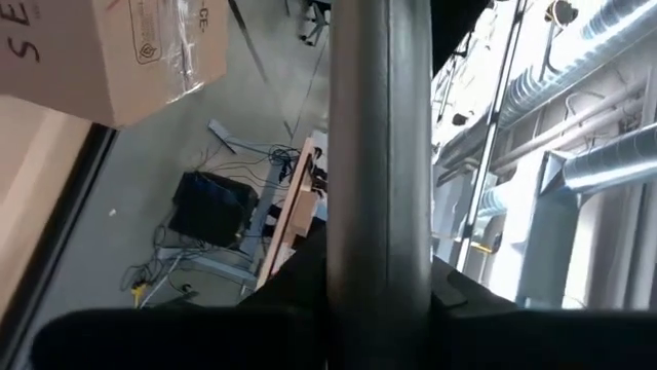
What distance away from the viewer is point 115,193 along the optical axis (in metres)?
1.818

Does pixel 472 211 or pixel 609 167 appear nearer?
pixel 609 167

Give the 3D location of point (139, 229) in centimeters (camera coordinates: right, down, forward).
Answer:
(-119.6, 29.8, 210.3)

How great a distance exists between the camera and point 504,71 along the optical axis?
12.392ft

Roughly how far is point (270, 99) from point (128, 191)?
6.821ft

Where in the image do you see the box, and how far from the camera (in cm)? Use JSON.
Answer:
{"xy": [103, 51], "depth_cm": 21.6}

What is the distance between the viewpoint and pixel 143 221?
211.4cm

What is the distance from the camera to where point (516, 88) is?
3.710 meters

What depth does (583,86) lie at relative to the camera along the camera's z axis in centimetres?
330.2

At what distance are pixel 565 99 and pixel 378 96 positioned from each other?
14.121 ft

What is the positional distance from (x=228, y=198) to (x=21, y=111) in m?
2.210

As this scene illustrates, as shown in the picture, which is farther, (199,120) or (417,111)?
(199,120)

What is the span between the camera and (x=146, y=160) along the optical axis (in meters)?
1.987

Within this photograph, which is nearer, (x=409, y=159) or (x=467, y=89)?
(x=409, y=159)

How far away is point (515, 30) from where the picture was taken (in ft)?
12.241

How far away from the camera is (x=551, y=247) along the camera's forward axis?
2.677m

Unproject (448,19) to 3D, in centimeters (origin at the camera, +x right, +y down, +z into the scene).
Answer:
(5.1, -7.0, 14.2)

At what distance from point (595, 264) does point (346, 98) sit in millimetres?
3347
